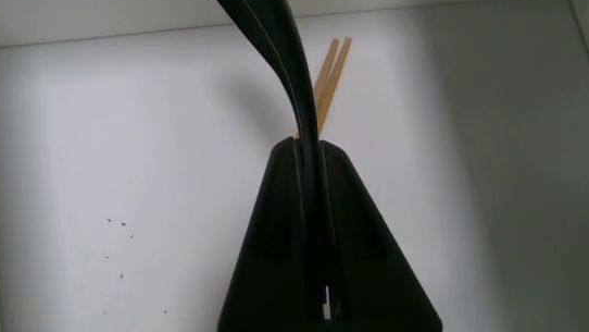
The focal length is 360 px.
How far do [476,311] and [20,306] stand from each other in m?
0.245

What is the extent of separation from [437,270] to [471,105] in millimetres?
108

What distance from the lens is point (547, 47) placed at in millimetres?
249

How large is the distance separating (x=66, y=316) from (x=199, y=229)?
0.258 ft

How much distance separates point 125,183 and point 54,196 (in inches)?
1.48

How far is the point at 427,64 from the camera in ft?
0.760

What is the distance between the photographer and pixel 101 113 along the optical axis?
0.611 ft

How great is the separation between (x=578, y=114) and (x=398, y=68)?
5.08 inches

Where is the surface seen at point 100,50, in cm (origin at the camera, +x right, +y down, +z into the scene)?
(-10.8, -6.4, 19.1)

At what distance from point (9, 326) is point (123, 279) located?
6.0cm

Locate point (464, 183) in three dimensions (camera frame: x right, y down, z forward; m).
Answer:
(0.105, 0.011, 0.221)

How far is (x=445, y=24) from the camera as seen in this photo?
0.784 ft

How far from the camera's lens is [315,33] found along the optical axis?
21.8 cm

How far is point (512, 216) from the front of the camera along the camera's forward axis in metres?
0.222

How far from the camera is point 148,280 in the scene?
0.179 metres

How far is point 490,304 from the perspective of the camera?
20.8 centimetres

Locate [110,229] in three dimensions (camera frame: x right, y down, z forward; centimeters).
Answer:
(-9.6, 3.3, 18.0)

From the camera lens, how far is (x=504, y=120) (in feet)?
0.773
